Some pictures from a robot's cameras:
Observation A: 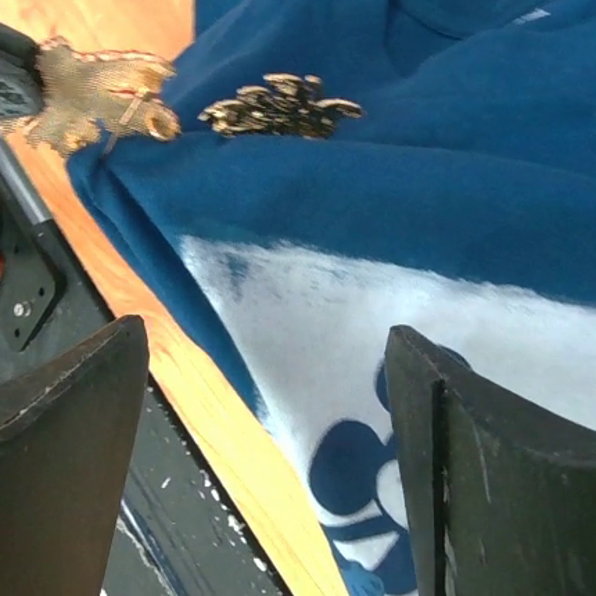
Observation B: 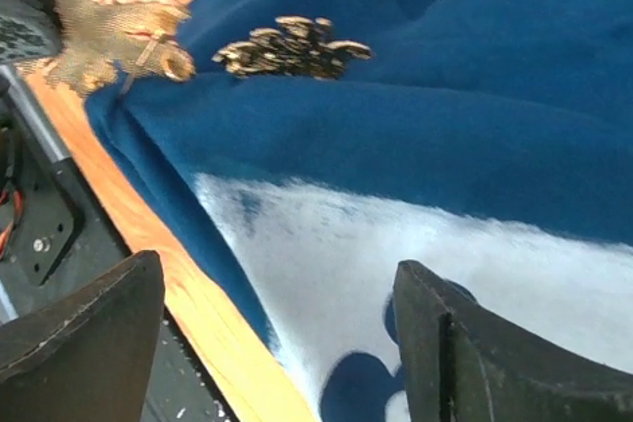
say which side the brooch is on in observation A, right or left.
left
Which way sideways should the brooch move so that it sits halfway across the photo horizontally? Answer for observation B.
right
